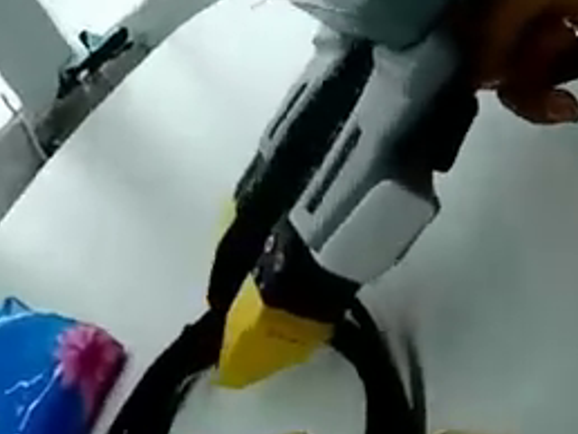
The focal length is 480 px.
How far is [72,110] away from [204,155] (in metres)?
2.119

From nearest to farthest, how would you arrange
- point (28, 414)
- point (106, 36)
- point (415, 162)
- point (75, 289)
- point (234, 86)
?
point (415, 162), point (28, 414), point (75, 289), point (234, 86), point (106, 36)

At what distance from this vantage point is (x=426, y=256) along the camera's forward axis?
177 mm

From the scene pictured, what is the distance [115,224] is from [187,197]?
0.319ft

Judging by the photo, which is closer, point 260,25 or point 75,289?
point 75,289

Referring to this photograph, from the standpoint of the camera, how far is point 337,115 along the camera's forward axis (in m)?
0.164

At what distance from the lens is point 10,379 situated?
0.678ft

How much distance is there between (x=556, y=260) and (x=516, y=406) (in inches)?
2.11

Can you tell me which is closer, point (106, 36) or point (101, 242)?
point (101, 242)

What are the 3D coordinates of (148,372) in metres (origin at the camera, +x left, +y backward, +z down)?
(0.065, -0.201, 0.069)

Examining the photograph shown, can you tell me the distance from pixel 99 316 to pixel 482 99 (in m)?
0.274

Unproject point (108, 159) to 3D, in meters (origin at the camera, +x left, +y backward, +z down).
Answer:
(0.251, -0.620, -0.076)

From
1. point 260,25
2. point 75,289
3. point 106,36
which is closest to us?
point 75,289

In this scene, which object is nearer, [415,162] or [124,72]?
[415,162]

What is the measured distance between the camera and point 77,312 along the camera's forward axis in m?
0.329

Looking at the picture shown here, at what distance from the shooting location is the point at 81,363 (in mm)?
222

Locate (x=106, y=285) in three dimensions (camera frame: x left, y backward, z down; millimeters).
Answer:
(135, -329, 49)

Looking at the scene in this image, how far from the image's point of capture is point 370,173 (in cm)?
12.2

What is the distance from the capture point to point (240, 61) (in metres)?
0.587

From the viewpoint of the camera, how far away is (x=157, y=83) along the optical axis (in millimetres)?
864

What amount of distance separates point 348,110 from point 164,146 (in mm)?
367

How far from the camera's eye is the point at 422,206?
122mm

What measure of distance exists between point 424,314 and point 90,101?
2250 mm
